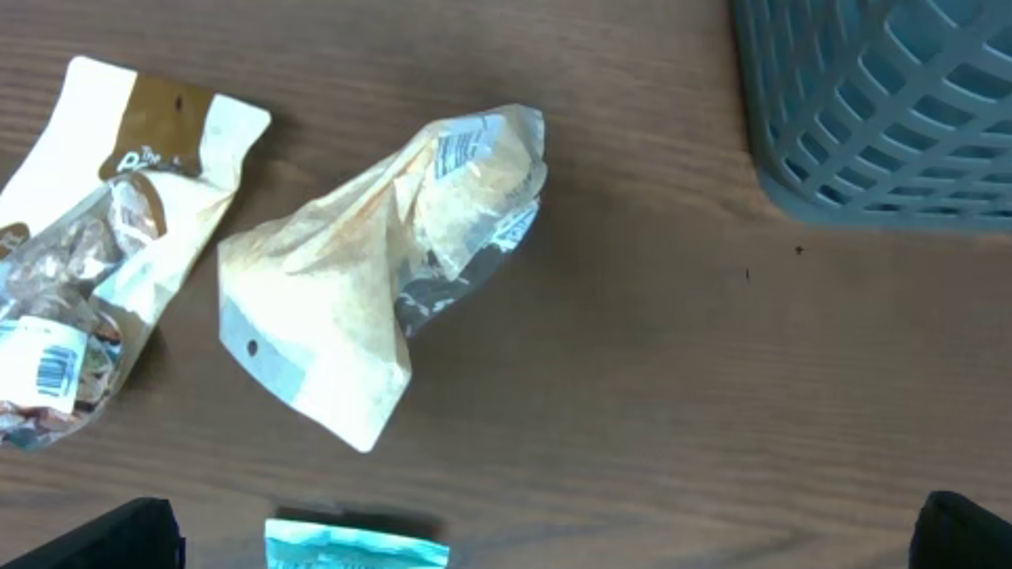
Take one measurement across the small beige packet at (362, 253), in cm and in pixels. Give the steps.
Physical size ~ 17.0 cm
Edge pixels: (266, 386), (460, 118)
Size in pixels = sqrt((460 - 266)**2 + (386 - 118)**2) = 331 px
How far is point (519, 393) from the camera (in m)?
0.366
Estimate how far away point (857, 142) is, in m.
0.315
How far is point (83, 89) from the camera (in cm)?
38.5
